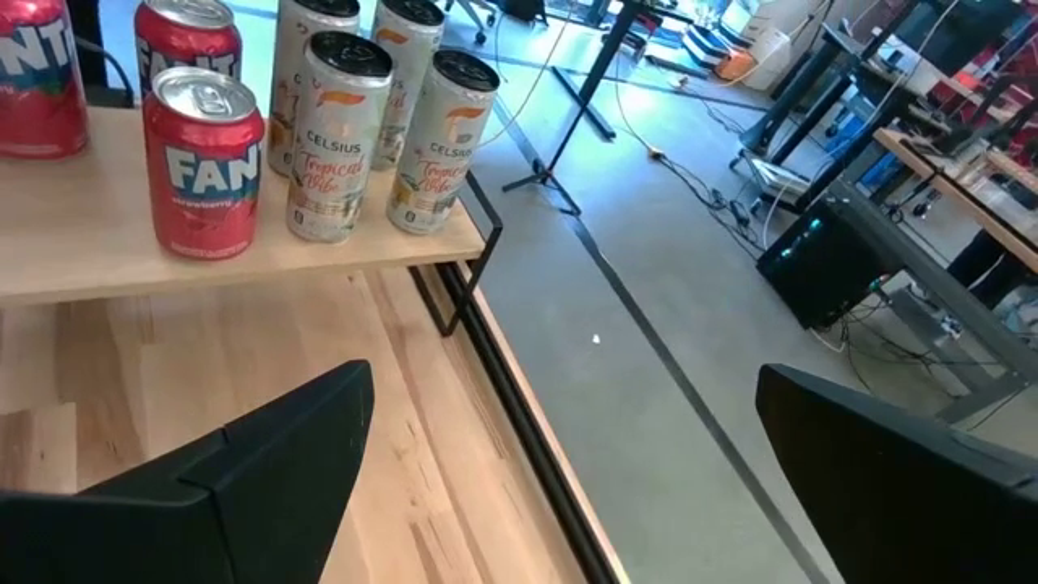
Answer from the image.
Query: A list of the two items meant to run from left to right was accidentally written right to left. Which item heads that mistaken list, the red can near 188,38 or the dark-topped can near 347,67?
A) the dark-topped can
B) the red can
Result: A
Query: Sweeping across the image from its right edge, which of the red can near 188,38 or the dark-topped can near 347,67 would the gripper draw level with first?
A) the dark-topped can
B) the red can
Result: A
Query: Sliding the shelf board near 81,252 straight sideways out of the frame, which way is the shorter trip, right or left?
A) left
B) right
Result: A
